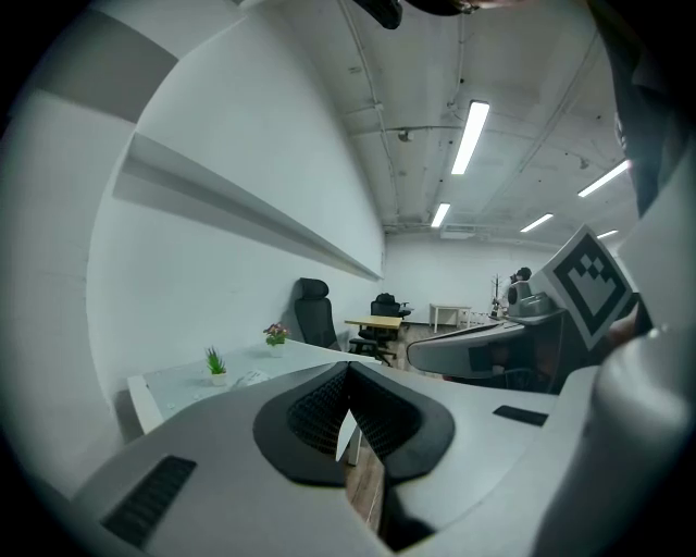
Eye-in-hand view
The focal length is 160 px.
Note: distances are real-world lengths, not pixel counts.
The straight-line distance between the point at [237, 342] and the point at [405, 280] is 4.90 metres.
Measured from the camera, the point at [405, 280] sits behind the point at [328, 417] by 4.93 metres.
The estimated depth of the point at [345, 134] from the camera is 1.65 metres.
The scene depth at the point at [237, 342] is 0.72 metres.
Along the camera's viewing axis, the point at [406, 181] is 2.93 metres out.
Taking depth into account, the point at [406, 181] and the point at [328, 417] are 3.73 metres apart.
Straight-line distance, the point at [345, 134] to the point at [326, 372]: 2.44 metres.
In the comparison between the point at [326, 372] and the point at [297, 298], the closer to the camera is the point at [326, 372].
